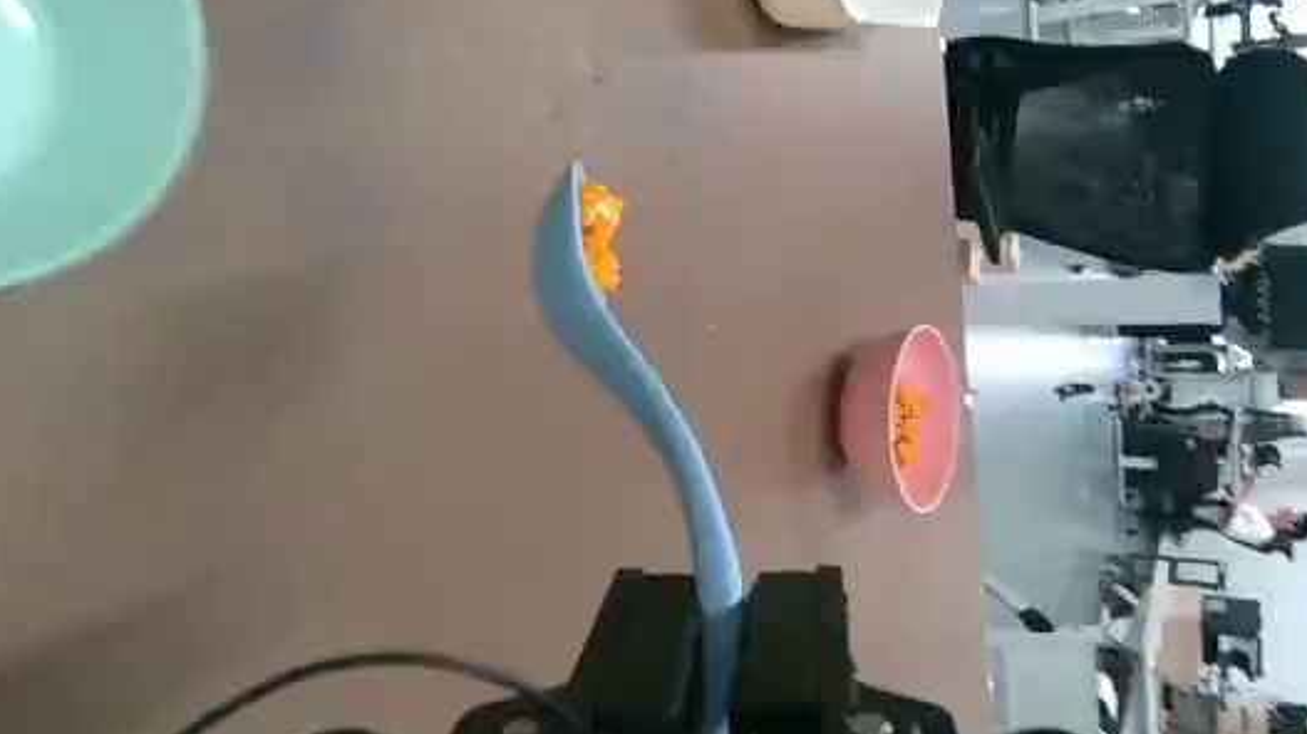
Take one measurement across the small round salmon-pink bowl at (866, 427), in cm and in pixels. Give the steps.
True span: about 11.5 cm
Opposite edges: (893, 500), (905, 332)
Span in the image = sqrt((905 - 893)^2 + (500 - 332)^2) = 168 px
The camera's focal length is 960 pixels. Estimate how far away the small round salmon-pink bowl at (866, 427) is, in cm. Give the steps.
Depth = focal length * true span / span in the image = 960 * 11.5 / 168 = 65.7 cm
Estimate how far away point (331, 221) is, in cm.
32.2
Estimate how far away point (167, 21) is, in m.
0.23
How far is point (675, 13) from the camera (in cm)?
51.1
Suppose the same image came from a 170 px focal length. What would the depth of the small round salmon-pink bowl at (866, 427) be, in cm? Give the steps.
Depth = focal length * true span / span in the image = 170 * 11.5 / 168 = 11.6 cm
